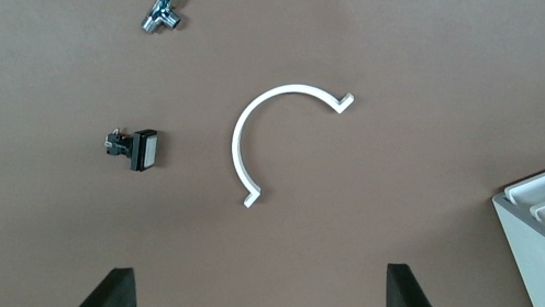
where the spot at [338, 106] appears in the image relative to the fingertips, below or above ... Above
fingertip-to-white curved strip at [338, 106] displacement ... Right by 0.071 meters, then up by 0.039 meters, then forward by 0.378 meters
